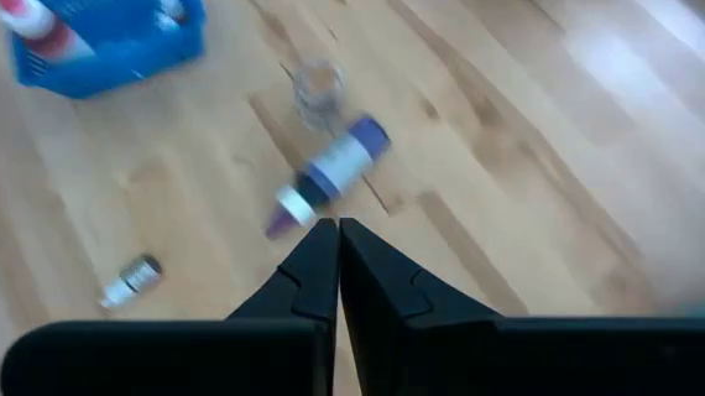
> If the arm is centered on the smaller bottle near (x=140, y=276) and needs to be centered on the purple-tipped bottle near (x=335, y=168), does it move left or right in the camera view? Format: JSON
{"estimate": "right"}
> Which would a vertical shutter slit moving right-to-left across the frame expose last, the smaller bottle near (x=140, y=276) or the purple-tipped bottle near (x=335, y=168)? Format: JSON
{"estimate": "the smaller bottle"}
